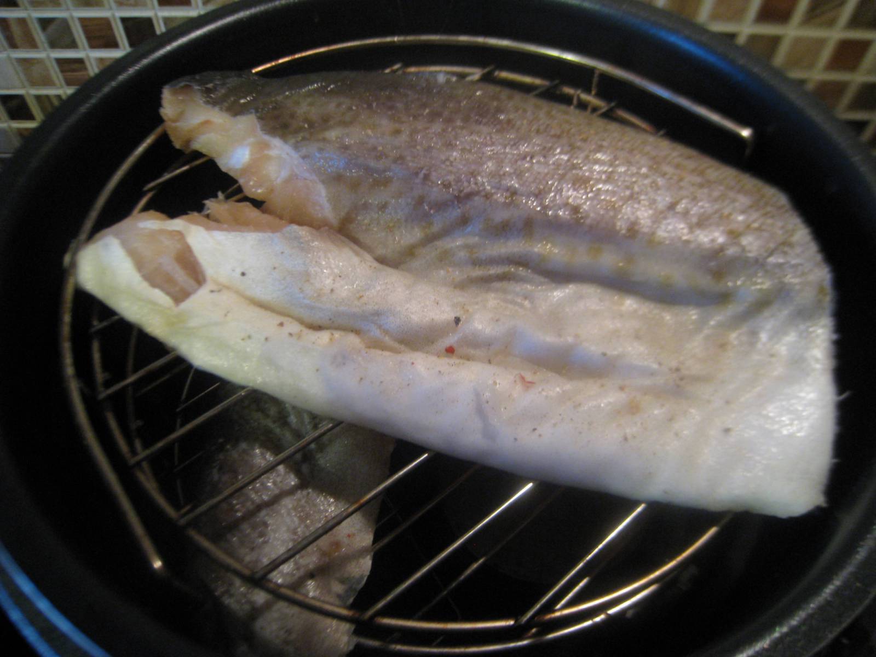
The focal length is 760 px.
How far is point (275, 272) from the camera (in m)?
0.224
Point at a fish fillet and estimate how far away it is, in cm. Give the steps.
Pixel: (497, 283)
Opposite edges: (98, 236), (829, 378)
Apparent span = sqrt((829 - 98)^2 + (378 - 236)^2) = 745 px
True span ≈ 21.5 cm
Distance = focal length * true span / apparent span = 760 * 21.5 / 745 = 21.9 cm
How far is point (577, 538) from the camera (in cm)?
25.0
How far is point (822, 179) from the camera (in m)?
0.244
